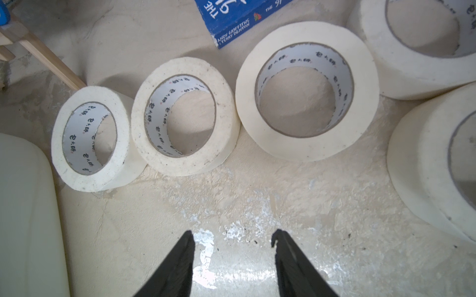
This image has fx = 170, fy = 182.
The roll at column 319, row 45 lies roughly 16.1 centimetres from the fingertips.
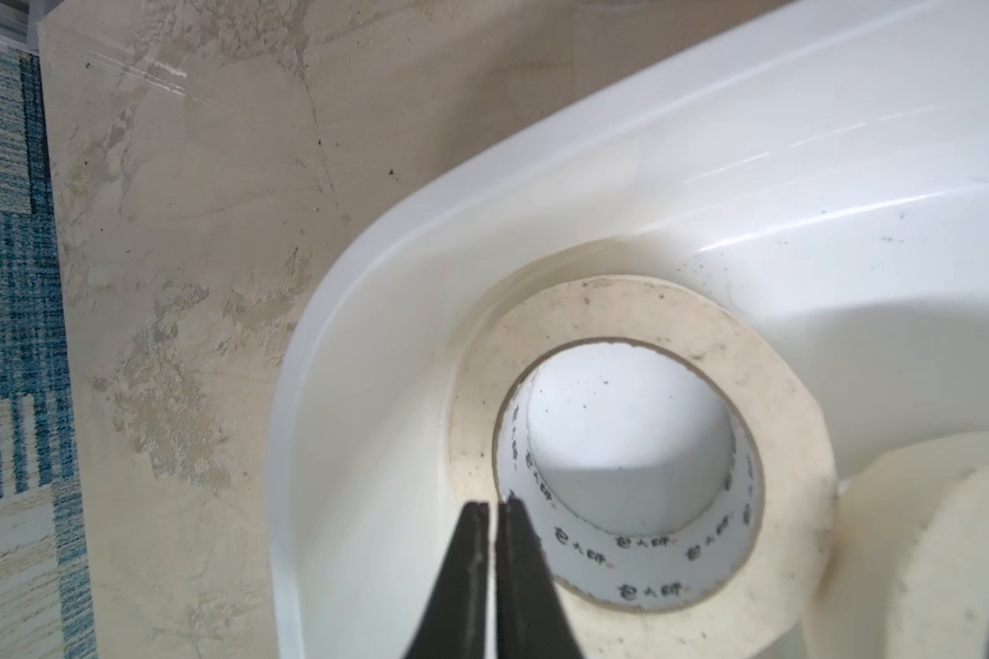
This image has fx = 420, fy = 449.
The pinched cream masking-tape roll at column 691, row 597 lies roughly 7.4 centimetres from the fingertips.
